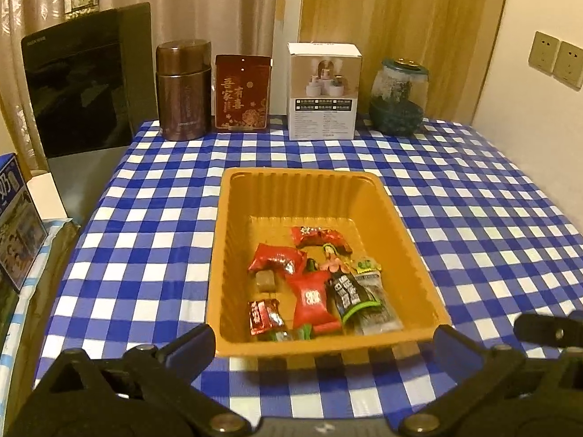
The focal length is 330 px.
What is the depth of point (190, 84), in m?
0.545
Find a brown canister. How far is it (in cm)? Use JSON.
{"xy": [183, 64], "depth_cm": 51.6}
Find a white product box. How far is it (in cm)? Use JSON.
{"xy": [324, 72], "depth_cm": 56.0}
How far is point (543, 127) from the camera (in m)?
0.599
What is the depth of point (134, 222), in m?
0.421
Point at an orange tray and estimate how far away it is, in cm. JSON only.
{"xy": [262, 202], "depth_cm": 45.2}
